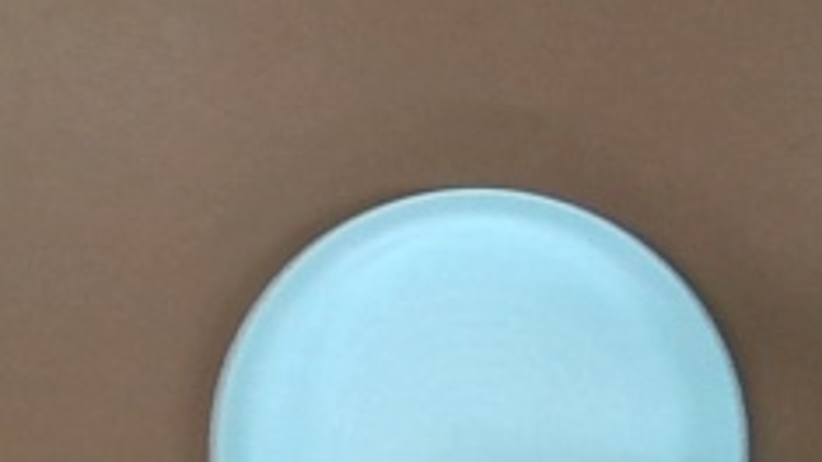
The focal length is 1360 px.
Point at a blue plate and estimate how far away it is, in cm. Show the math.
Location: (480, 435)
Edges: (215, 451), (746, 451)
Span in pixels = 746 − 215 = 531 px
Physical span ≈ 18.8 cm
Depth = focal length × physical span / span in pixels = 1360 × 18.8 / 531 = 48.2 cm
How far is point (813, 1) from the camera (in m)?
0.488
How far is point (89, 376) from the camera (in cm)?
49.8
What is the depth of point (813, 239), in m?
0.490
